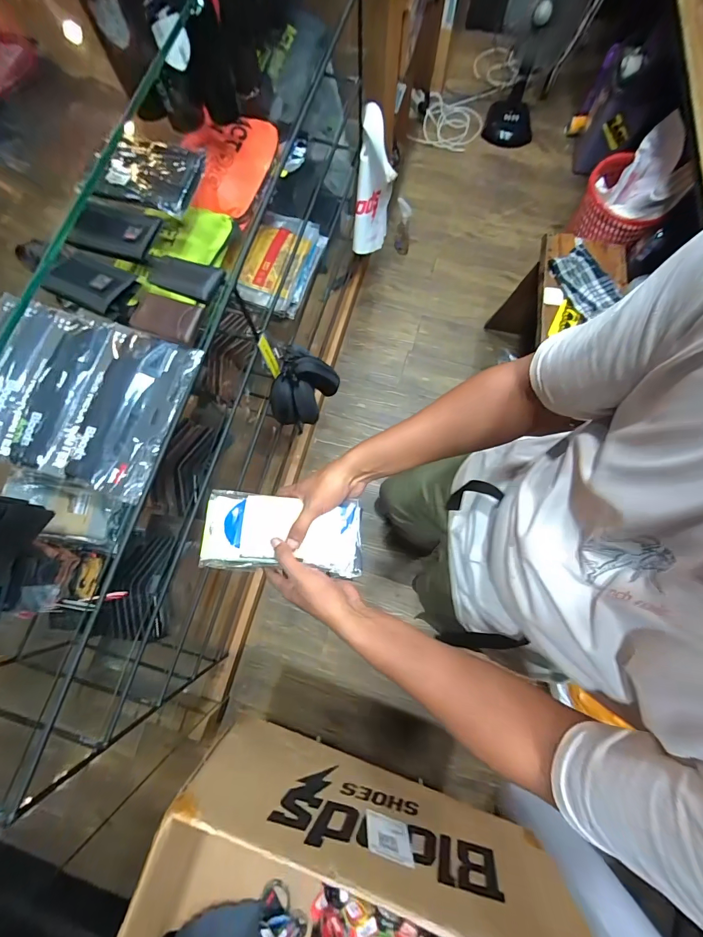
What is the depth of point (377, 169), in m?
1.173
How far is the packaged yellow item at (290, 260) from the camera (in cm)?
96.2
